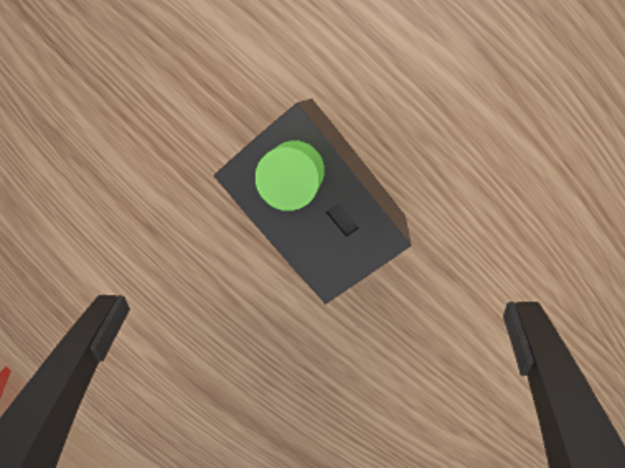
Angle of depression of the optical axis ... 68°
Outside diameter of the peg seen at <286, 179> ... 0.02 m
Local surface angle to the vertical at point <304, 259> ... 90°
